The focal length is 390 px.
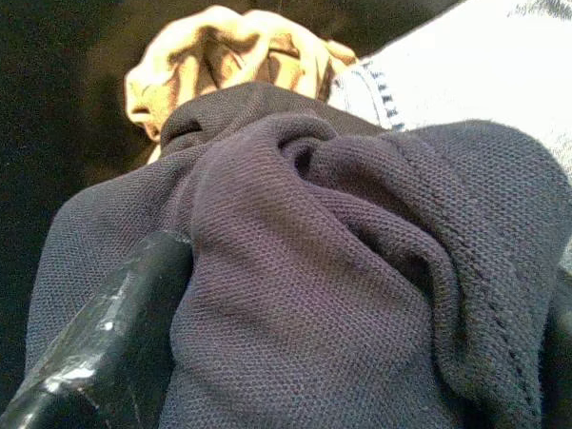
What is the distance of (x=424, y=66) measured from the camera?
0.576ft

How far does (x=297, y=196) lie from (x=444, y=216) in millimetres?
25

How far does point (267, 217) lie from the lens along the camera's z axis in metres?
0.07

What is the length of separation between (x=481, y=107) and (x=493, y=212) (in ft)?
0.38

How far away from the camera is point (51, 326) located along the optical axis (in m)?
0.10

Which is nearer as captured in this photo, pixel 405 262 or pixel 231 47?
pixel 405 262

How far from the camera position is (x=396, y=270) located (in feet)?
0.21

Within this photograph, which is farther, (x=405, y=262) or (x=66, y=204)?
(x=66, y=204)

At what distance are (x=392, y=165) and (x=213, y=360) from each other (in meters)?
0.05

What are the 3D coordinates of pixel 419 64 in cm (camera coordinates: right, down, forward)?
(6.1, -6.9, 17.7)

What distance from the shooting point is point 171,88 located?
165 mm

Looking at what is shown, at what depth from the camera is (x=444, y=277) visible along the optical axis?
6.2cm

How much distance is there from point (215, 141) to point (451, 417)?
0.09 metres

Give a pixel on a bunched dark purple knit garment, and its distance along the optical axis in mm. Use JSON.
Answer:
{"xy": [358, 274], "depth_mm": 65}

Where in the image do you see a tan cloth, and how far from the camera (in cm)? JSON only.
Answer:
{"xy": [229, 58], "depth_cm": 17.0}

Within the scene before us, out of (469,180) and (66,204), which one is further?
(66,204)

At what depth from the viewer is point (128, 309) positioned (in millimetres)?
67

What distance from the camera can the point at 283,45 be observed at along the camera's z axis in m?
0.17

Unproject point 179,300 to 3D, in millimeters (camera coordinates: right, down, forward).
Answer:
(-22, 18, 81)
